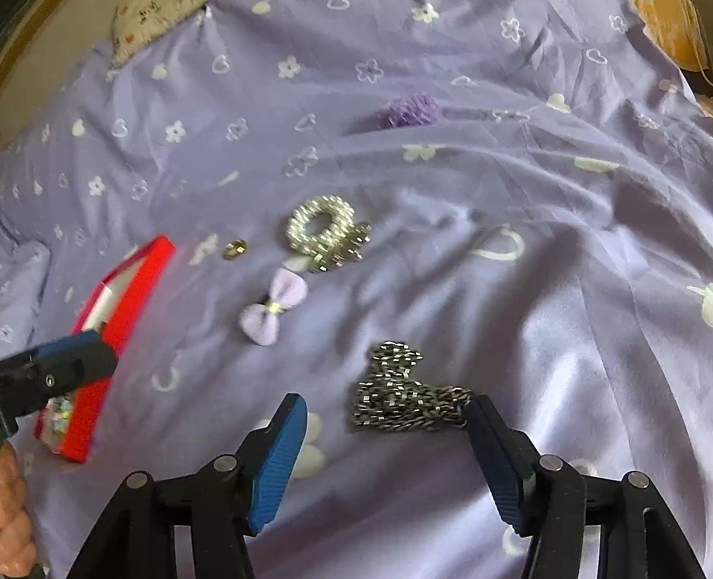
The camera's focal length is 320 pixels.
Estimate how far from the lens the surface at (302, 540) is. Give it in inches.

3.6 inches

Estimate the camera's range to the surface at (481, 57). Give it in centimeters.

38.1 centimeters

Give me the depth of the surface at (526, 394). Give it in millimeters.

107 millimeters

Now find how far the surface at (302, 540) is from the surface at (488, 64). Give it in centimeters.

57.5 centimeters

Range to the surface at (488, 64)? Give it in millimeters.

381 millimeters

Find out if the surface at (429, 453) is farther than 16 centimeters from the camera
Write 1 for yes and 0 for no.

0

